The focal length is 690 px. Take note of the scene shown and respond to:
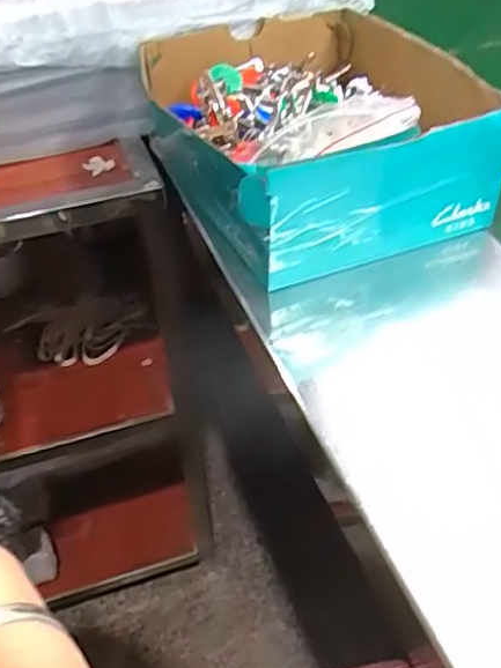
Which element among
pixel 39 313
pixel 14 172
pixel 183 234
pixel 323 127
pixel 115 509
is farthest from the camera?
pixel 115 509

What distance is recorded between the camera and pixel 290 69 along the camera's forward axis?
2.281 feet

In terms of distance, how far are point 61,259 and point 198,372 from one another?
0.886ft

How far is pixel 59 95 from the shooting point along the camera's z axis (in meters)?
0.705

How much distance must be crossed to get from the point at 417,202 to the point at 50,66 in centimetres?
37.7

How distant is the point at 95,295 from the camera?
1015mm

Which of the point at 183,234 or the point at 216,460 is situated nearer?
the point at 183,234

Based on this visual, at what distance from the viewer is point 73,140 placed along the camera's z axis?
754 mm

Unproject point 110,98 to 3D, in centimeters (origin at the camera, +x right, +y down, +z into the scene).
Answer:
(-14.5, -24.3, 72.6)

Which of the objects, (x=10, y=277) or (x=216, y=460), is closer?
(x=10, y=277)

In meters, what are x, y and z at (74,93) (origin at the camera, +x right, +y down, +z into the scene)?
(-0.179, -0.244, 0.711)

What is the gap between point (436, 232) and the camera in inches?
23.46

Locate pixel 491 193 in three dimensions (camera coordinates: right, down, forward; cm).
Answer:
(20.4, -11.9, 59.2)

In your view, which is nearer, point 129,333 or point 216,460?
point 129,333

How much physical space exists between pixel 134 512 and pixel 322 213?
33.16 inches

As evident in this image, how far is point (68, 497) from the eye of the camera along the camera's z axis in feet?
3.994

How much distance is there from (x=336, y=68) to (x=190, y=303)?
0.396 metres

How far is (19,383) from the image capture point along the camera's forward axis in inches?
36.55

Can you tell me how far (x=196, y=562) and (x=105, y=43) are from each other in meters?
0.822

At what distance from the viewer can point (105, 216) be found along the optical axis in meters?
0.689

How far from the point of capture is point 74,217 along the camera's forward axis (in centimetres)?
68.5

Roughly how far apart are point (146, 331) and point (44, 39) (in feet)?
1.459

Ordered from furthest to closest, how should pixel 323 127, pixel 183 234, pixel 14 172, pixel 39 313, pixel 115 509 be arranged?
1. pixel 115 509
2. pixel 39 313
3. pixel 183 234
4. pixel 14 172
5. pixel 323 127
